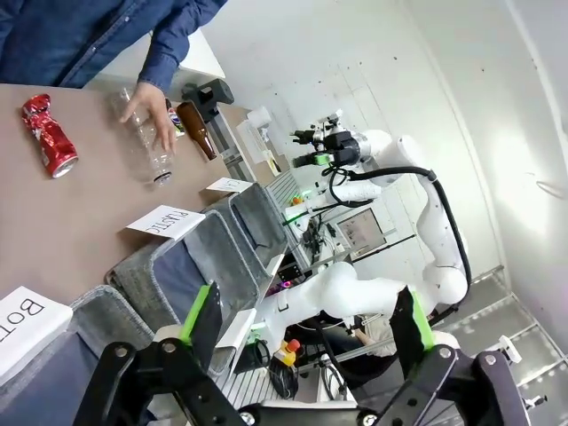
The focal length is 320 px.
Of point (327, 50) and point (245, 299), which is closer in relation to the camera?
point (245, 299)

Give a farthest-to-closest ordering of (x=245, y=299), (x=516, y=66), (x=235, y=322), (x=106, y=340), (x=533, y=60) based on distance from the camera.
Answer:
(x=516, y=66) > (x=533, y=60) > (x=245, y=299) > (x=235, y=322) > (x=106, y=340)

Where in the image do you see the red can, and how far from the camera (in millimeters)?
[49, 135], 380 millimeters

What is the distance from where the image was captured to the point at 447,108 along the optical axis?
3.089 metres

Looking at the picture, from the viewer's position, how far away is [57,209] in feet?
1.305

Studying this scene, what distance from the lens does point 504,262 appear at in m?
3.404

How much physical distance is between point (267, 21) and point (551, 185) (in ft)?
10.950

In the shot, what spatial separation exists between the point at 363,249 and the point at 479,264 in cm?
184.9

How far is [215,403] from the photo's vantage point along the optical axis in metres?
0.075

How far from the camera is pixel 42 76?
441mm

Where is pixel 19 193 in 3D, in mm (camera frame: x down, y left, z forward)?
(-34, 365, 338)

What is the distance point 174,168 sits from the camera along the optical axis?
769mm

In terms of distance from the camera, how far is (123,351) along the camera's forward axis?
8.8 cm

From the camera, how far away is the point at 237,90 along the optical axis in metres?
3.529

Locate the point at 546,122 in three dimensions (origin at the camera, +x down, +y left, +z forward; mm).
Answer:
(-746, -2044, 1830)

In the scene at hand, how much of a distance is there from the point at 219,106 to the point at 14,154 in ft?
5.717

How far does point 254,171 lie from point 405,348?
1.933 meters

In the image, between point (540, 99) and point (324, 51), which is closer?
point (540, 99)
